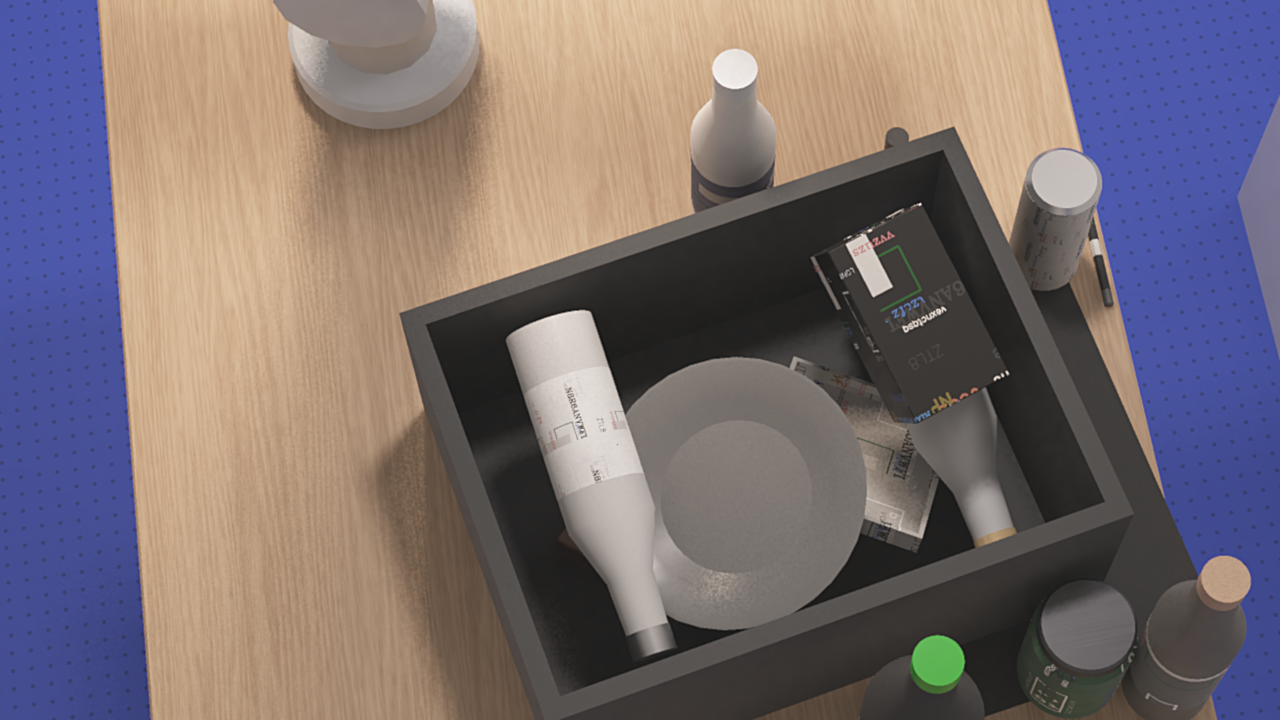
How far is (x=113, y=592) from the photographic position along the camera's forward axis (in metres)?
2.74

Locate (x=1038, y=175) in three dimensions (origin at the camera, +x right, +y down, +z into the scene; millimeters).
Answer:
(276, -128, 1836)

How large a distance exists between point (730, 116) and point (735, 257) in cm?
10.5

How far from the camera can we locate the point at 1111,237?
9.436 ft

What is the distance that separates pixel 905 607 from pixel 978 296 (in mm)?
255

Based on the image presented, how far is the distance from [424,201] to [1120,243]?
1.12 meters

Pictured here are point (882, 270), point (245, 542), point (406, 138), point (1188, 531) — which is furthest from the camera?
point (1188, 531)

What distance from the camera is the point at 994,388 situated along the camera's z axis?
188.8 cm

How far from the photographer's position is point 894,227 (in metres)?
1.72

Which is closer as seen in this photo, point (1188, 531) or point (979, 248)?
point (979, 248)

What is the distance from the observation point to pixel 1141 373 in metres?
2.81

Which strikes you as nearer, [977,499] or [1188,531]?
[977,499]

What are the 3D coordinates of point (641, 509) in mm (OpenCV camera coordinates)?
(1, 98, 1734)

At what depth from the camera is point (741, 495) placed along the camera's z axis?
178.1cm

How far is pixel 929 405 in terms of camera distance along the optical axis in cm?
171.8

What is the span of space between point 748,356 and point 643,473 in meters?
0.21

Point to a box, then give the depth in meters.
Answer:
(909, 316), 1.717 meters

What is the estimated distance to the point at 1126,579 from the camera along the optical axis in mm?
1861
